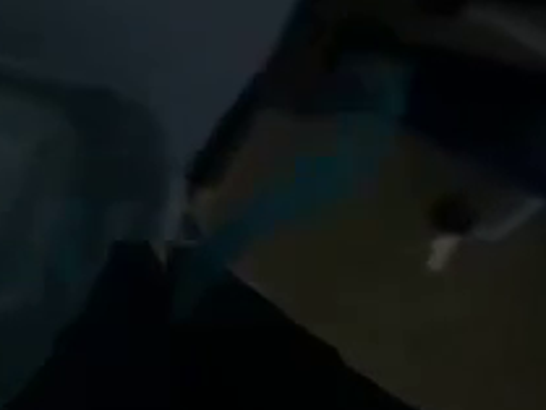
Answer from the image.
Prompt: How much farther away does the surface at (x=403, y=296) sit than the surface at (x=236, y=14)? No need to be exact.
Response: ~1204 mm.

Prompt: From where this photo was taken, how far away is the surface at (x=192, y=32)? No need to be exact.
Response: ~293 mm.

Prompt: What's the depth of the surface at (x=160, y=50) in this frame? No need to be exact.
Response: ~289 mm.

Prompt: Which is closer: the surface at (x=11, y=147), the surface at (x=359, y=267)?
Response: The surface at (x=11, y=147).

Prompt: How far is the surface at (x=257, y=131) from me, looking through this camera? No need to be exact.
Response: ~321 mm.

